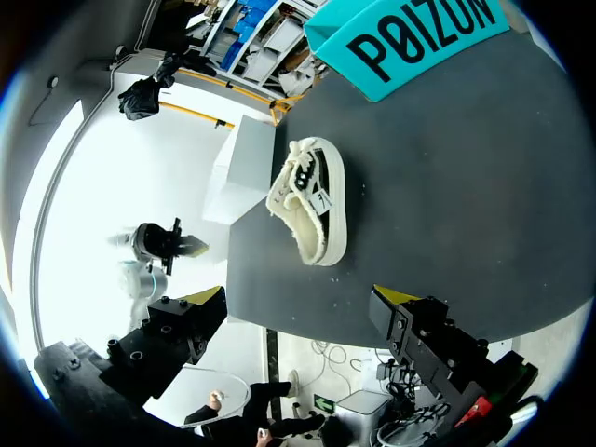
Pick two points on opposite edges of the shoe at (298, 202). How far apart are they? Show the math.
Actual size ≈ 13.6 cm
Edge pixels: (266, 204), (344, 200)
Apparent size = sqrt((344 - 266)^2 + (204 - 200)^2) = 78 px
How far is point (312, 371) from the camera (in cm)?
122.6
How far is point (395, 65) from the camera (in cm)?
22.1
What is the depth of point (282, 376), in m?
1.482
